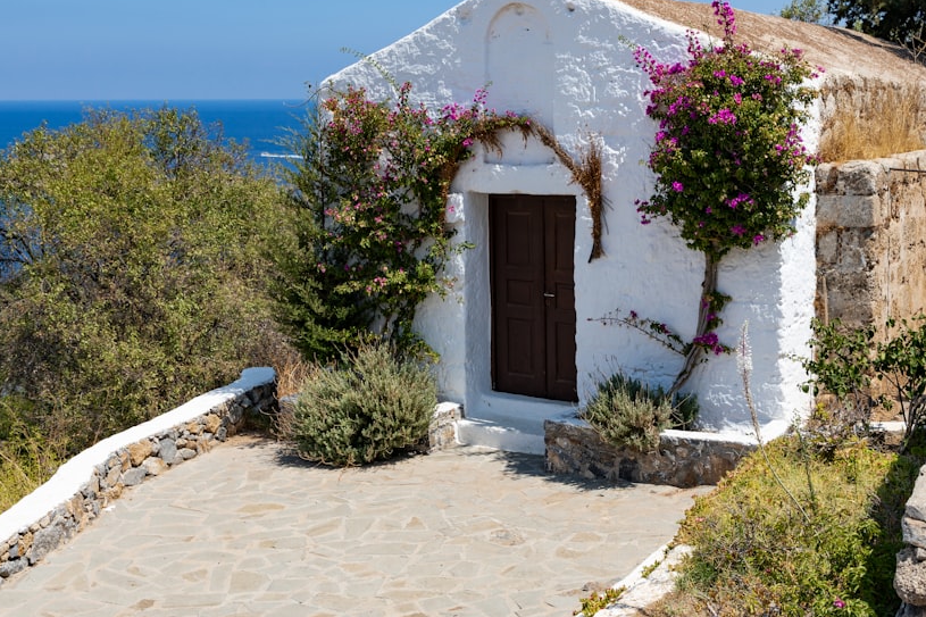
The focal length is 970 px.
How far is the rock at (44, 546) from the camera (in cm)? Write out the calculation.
Opposite edges: (28, 556), (63, 529)
True span ≈ 30.8 cm
Apparent span = √((63 − 28)² + (556 − 529)²) = 44 px
Depth = focal length × true span ÷ apparent span = 970 × 30.8 ÷ 44 = 679.0 cm
